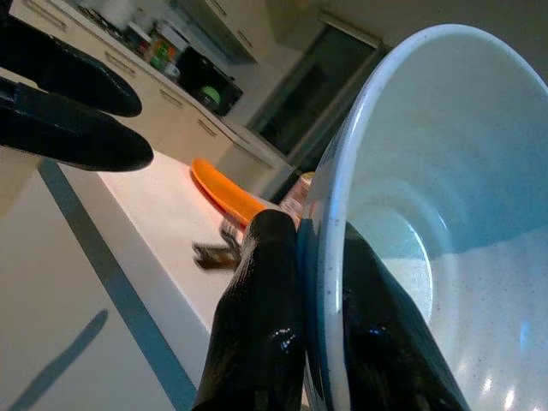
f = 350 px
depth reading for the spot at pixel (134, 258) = 292 mm
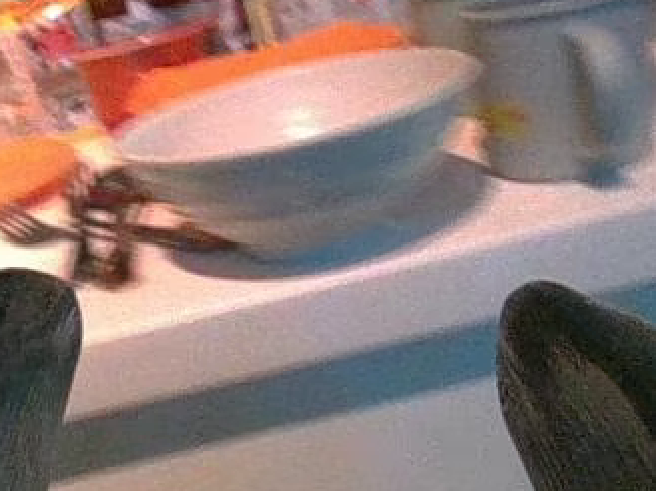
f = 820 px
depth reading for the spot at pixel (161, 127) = 398 mm
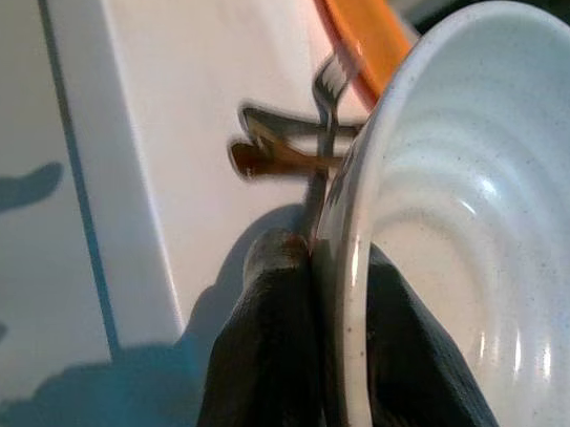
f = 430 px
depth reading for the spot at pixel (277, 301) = 66 mm
